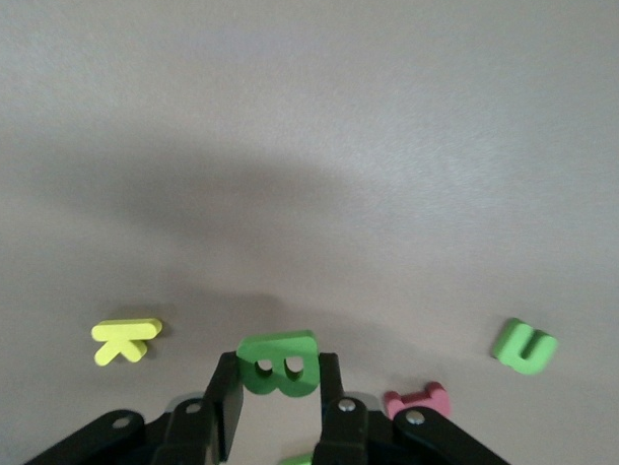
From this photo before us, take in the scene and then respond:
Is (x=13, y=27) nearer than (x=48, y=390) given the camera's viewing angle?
Yes

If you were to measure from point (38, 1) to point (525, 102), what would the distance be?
0.235 m

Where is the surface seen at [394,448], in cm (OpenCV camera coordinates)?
(2.3, 5.8, 10.5)

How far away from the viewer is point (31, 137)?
19.0 centimetres

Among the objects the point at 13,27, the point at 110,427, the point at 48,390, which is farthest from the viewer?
the point at 48,390

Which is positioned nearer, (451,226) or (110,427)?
(110,427)

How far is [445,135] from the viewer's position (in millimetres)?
190

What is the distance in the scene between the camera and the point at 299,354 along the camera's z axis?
0.500ft

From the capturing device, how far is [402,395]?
210 millimetres

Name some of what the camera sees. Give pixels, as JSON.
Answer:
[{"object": "pink letter", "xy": [419, 400]}]

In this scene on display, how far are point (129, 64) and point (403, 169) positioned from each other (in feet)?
0.463

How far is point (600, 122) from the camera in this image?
0.189 metres

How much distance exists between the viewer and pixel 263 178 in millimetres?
193

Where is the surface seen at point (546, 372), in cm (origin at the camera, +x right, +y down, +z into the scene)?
(12.6, 7.4, 20.8)

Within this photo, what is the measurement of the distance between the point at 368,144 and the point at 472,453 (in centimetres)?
13.6

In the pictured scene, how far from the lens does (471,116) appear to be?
0.189m

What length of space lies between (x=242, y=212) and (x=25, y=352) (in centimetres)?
13.9

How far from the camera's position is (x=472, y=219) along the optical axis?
196 millimetres
